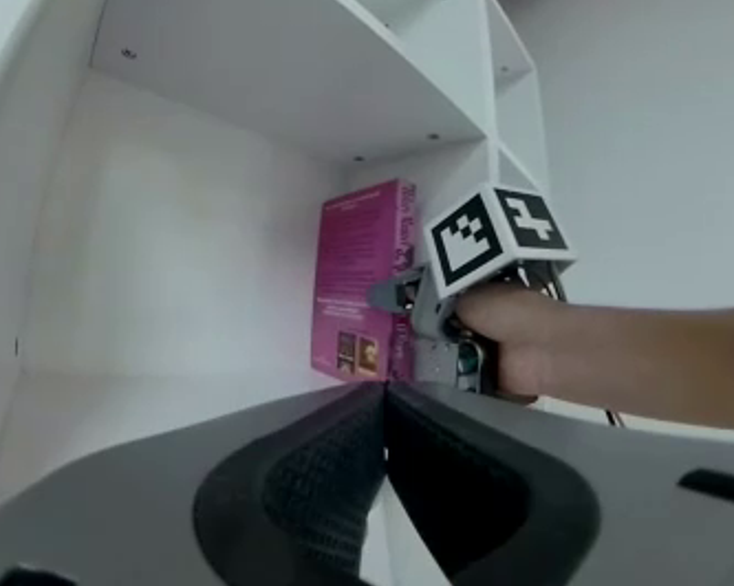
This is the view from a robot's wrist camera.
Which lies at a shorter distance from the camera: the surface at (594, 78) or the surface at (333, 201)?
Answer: The surface at (333, 201)
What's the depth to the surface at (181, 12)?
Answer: Around 17.9 centimeters
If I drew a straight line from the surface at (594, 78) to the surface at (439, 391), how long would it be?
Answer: Around 115.1 centimeters
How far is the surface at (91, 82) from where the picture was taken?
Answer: Around 24.2 centimeters
